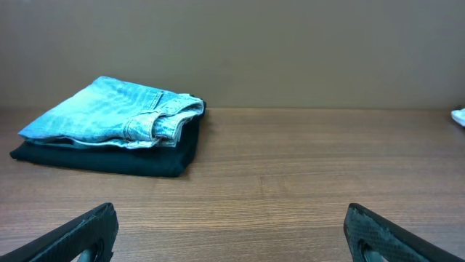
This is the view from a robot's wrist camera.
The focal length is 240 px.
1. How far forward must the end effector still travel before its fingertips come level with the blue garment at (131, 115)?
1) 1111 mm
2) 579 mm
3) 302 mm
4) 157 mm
3
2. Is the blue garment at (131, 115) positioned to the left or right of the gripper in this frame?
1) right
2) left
2
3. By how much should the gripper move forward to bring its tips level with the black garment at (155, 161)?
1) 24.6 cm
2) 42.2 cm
1
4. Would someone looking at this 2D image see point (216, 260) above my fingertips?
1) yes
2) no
2
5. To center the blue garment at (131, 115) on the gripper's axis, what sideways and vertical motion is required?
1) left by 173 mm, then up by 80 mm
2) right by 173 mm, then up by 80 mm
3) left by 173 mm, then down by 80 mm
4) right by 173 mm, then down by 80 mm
3
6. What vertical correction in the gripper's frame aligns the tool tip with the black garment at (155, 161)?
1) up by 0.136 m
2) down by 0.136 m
2
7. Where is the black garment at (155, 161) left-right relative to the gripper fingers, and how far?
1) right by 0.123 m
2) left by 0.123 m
2
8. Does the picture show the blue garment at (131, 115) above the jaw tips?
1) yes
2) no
1
